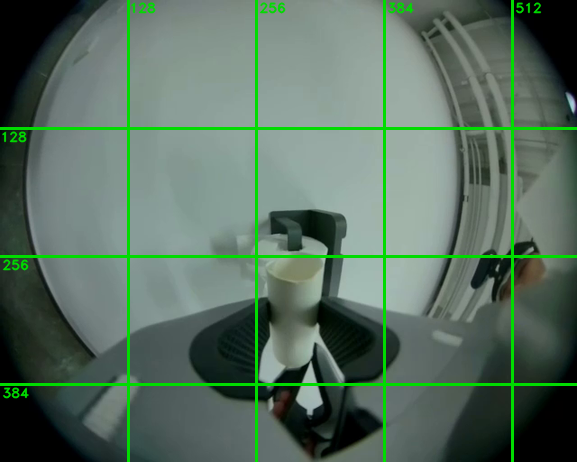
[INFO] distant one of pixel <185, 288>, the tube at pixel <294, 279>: pixel <185, 288>
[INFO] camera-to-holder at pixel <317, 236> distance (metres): 0.23
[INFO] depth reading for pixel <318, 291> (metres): 0.10
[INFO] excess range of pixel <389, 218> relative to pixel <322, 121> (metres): 0.09
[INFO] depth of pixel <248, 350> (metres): 0.07
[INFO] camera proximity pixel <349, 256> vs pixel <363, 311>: pixel <363, 311>
